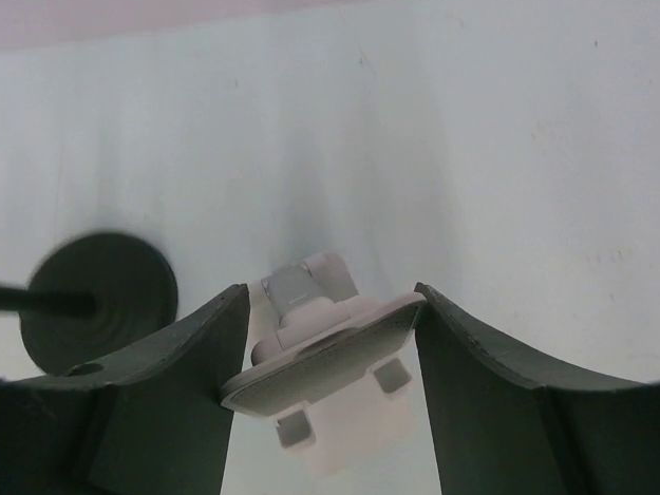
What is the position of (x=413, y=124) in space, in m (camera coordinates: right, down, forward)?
(0.063, -0.094, 0.313)

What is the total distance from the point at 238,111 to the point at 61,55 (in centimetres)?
17.1

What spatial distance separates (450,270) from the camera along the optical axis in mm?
286

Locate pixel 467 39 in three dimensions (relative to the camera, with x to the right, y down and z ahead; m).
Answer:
(0.109, -0.165, 0.325)

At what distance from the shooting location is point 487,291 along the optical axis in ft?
0.921

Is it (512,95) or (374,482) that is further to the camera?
(512,95)

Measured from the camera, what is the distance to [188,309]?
295 mm

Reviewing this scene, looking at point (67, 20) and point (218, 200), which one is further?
point (67, 20)

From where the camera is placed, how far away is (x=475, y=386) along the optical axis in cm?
8.5

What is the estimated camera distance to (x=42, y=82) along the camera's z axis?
1.147ft

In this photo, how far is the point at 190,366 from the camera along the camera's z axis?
0.091 m

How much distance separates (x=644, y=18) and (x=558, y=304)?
0.238 m

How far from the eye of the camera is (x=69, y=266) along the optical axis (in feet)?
0.951

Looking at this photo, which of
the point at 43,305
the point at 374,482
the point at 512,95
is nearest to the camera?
the point at 43,305

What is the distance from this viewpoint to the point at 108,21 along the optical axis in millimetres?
337

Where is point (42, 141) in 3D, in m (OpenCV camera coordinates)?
(-0.235, -0.087, 0.336)

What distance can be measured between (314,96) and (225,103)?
71 mm

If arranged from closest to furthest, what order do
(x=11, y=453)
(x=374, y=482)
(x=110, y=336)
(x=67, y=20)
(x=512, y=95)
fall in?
(x=11, y=453) → (x=374, y=482) → (x=110, y=336) → (x=512, y=95) → (x=67, y=20)

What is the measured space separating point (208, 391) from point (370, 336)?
5.0 cm

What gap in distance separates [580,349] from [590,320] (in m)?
0.021

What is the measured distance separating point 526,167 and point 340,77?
157 mm

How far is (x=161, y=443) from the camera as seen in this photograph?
0.076m

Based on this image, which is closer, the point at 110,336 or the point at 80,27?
the point at 110,336
